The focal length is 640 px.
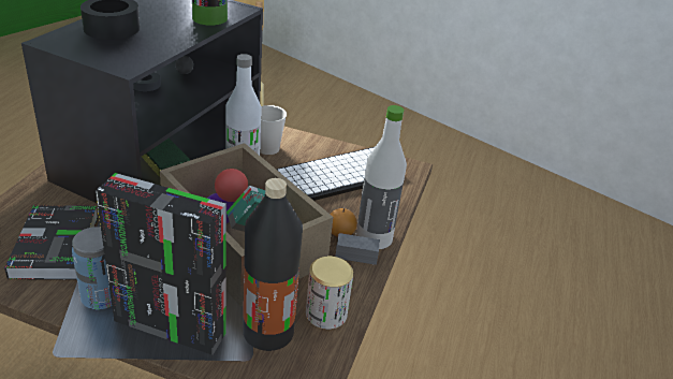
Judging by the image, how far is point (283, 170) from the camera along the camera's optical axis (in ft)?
4.863

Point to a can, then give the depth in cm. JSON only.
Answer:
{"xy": [328, 292], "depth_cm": 107.2}

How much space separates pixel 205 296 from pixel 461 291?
5.566 ft

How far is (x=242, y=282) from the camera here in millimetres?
1116

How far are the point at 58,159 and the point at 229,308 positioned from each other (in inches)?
20.42

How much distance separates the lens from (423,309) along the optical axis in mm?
2421

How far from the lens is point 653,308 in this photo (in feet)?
8.384

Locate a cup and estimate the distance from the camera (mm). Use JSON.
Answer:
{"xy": [272, 129], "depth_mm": 1508}

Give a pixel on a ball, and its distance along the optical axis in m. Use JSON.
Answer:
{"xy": [231, 185], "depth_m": 1.244}

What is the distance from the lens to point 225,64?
5.111 ft

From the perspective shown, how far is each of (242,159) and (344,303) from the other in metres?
0.429

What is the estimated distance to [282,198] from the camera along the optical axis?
93.3cm

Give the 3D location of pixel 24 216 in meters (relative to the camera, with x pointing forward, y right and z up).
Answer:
(1.286, -0.642, -0.056)

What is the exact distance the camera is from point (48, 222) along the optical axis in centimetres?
123.4

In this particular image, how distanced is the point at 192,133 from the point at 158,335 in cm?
64.4

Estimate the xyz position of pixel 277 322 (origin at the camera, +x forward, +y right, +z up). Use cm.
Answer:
(104.0, -9.5, -21.4)

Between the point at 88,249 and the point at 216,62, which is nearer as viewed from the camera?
the point at 88,249

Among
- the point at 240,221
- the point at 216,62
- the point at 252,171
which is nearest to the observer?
the point at 240,221

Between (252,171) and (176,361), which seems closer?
(176,361)

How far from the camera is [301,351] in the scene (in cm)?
108.3

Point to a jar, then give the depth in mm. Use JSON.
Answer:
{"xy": [91, 268], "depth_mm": 1044}
